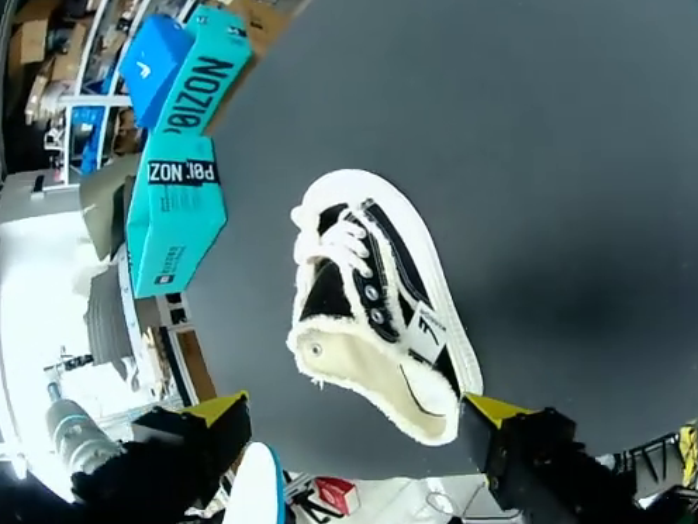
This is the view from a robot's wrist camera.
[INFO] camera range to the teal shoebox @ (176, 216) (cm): 42.3
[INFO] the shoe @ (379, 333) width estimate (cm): 13.9
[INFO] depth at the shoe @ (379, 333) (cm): 19.8
